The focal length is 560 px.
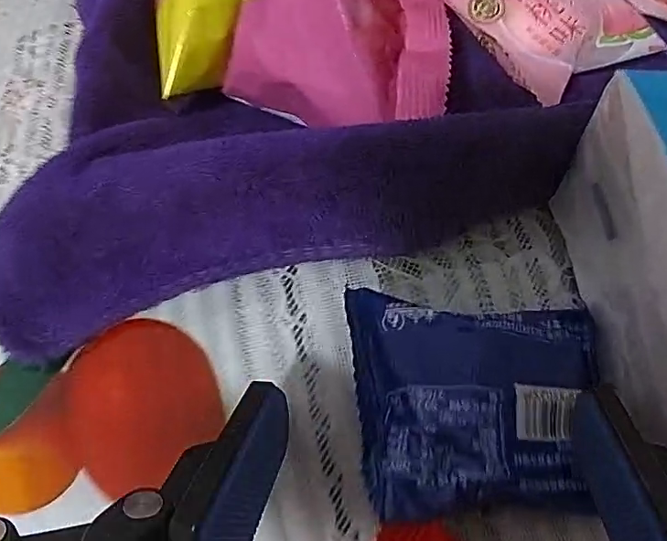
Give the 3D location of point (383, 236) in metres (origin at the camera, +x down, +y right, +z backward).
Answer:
(-0.008, 0.012, -0.138)

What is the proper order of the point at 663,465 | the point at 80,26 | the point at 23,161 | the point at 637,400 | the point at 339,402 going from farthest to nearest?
the point at 80,26 > the point at 23,161 > the point at 339,402 > the point at 637,400 > the point at 663,465

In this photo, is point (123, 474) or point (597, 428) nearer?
point (597, 428)

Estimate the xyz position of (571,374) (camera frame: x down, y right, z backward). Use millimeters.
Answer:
(24, 53, -119)

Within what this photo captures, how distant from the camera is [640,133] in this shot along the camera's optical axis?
0.313ft

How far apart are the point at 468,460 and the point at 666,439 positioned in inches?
1.66

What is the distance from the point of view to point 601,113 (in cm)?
10.9

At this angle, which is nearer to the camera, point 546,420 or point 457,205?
point 546,420

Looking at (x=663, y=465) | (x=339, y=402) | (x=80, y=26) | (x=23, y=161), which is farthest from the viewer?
(x=80, y=26)

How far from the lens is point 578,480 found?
0.351 feet

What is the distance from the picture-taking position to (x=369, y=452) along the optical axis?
110mm

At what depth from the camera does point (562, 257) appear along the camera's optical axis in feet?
0.465

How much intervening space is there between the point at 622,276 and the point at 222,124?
10.3cm

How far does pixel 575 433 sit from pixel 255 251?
8.5cm

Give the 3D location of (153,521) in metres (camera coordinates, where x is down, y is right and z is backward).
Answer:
(0.037, -0.028, -0.076)

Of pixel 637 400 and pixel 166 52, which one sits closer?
pixel 637 400

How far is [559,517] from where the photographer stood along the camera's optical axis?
0.114 m

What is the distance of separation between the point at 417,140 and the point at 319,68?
1.39 inches

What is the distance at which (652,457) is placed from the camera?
0.079 meters

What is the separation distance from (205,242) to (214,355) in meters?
0.028

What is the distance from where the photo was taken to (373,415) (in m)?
0.112

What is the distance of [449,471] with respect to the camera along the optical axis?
0.105 metres
